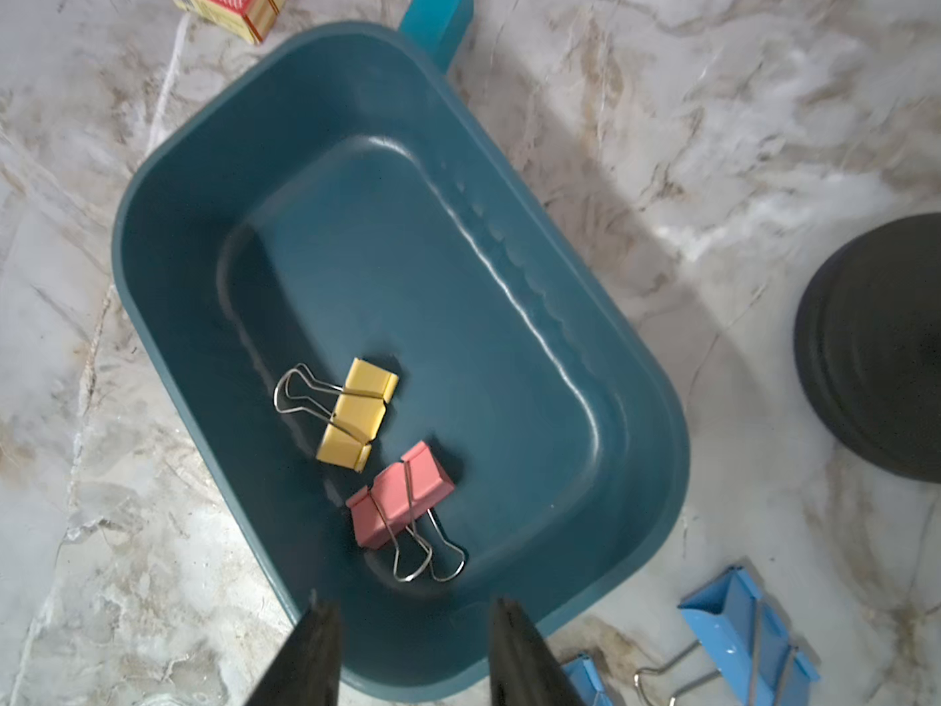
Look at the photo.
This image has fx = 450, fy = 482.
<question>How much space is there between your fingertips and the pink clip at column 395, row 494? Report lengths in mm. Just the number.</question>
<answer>126</answer>
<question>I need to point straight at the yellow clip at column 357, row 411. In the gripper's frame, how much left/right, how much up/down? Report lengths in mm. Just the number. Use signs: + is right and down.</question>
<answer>(-31, 33)</answer>
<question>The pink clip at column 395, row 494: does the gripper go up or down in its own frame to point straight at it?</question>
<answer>down</answer>
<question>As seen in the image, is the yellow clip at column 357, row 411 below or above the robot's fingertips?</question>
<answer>above</answer>
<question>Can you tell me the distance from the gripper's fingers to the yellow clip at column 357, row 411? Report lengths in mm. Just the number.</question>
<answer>138</answer>
